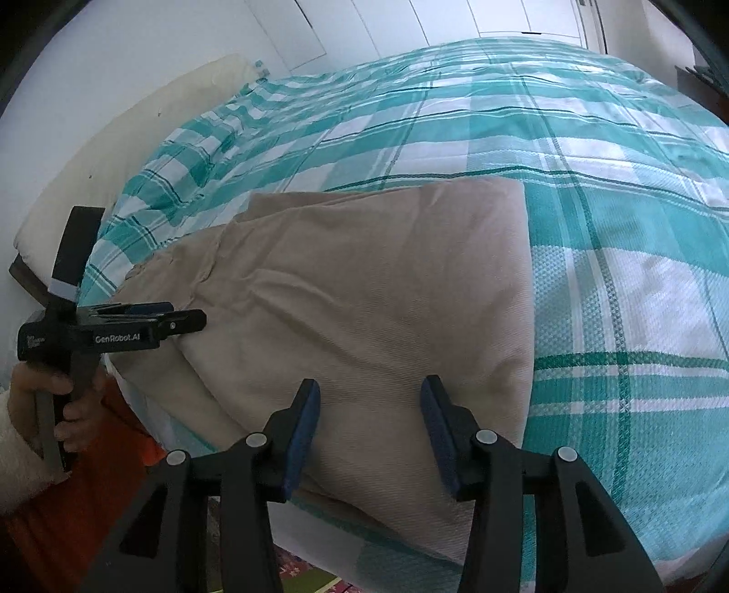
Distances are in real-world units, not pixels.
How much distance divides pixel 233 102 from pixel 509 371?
54.72 inches

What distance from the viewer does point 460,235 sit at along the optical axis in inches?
5.95

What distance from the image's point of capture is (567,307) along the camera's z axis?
4.52 inches

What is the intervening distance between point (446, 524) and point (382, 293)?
0.119 metres

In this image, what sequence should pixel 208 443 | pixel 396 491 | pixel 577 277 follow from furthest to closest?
pixel 208 443 → pixel 577 277 → pixel 396 491

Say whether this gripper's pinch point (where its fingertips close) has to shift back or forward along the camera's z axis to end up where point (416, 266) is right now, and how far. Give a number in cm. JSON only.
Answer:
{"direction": "forward", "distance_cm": 2.4}

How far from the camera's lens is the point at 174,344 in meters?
0.213

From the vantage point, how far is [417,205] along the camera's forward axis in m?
0.180

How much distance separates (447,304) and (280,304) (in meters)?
0.108

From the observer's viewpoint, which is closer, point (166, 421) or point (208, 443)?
point (208, 443)

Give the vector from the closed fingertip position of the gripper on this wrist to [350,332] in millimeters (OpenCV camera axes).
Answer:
(-11, -26, 22)

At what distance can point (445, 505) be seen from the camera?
0.086 metres

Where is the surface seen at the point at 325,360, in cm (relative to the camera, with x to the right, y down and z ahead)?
(-2.3, 2.5, 14.8)

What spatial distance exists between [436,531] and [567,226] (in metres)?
0.181

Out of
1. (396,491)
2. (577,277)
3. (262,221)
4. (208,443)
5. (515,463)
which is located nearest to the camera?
(515,463)

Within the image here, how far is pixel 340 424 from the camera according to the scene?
0.123 metres

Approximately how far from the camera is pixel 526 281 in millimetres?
121

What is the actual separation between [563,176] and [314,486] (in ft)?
0.879

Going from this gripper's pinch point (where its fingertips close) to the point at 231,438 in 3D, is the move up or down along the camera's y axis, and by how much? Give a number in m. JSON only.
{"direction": "down", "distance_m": 0.037}

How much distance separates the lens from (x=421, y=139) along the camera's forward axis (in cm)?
28.1

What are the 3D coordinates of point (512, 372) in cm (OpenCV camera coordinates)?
(5.9, 2.4, 10.4)

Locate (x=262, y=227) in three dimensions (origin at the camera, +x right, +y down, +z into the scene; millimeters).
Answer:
(-104, -85, 254)

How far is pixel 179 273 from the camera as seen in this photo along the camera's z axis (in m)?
0.300

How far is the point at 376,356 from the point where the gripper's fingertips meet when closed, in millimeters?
19

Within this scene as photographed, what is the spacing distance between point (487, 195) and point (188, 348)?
0.250 meters

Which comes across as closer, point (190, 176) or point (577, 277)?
point (577, 277)

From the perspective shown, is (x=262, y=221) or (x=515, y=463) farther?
(x=262, y=221)
